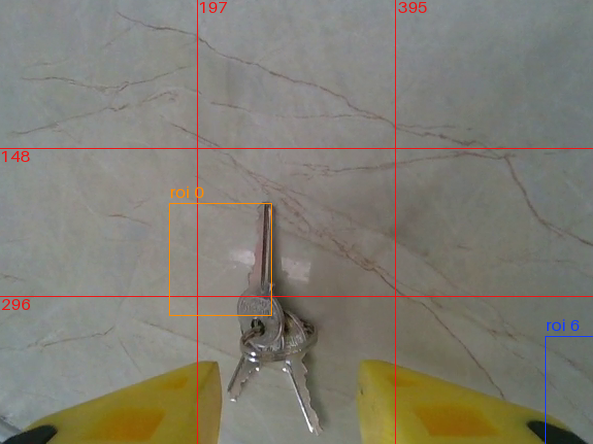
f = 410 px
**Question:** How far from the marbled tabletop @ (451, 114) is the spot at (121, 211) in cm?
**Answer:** 10.3 cm

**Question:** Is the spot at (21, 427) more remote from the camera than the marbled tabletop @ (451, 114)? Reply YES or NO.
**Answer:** YES

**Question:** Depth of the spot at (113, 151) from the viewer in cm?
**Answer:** Its depth is about 12.5 cm.

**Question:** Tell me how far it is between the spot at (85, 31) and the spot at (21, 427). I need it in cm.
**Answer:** 20.8 cm

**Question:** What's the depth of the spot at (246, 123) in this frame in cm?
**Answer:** Looks like 10.3 cm.

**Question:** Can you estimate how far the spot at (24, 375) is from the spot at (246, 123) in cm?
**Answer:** About 18.0 cm, straight-line.

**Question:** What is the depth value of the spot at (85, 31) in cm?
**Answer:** About 11.7 cm.

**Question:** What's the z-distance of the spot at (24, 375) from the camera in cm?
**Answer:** About 19.0 cm from the camera.

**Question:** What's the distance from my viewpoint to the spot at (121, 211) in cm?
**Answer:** 13.1 cm or so.

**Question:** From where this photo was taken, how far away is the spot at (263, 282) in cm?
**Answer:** Somewhere near 11.3 cm.

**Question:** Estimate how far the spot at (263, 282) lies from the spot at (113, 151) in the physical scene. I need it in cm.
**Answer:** Approximately 6.3 cm.

